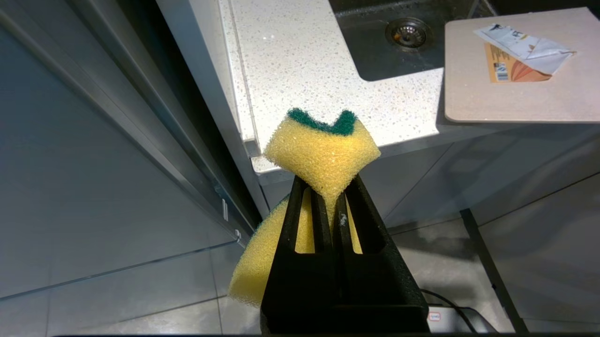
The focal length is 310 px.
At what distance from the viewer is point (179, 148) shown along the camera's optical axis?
0.875 feet

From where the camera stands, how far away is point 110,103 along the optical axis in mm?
187

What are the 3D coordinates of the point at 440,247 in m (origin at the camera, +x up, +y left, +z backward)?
(-0.289, -0.530, -1.174)

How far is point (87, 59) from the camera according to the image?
0.536 feet

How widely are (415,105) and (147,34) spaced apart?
0.316m

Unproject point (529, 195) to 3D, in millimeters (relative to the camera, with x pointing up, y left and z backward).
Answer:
(-63, -613, -819)

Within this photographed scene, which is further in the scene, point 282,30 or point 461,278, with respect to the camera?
point 461,278

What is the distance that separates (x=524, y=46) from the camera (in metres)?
0.433

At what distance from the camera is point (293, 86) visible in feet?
1.339

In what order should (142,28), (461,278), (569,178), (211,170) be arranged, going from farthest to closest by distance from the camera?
1. (461,278)
2. (569,178)
3. (211,170)
4. (142,28)

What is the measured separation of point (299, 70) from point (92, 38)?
11.23 inches

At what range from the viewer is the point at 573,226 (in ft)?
2.354

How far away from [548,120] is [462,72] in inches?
4.73

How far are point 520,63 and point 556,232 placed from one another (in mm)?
579

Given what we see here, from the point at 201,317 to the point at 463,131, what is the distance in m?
1.038

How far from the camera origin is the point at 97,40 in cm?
16.6

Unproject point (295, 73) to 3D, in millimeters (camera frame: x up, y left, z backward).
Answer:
(137, 11, -417)

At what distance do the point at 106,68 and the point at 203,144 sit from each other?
12.3cm

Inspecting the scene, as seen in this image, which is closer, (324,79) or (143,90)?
(143,90)

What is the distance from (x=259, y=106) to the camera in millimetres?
395

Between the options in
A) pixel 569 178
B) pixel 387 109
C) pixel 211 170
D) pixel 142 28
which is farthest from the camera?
pixel 569 178

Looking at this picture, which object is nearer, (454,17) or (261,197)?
(261,197)

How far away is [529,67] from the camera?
0.417 m
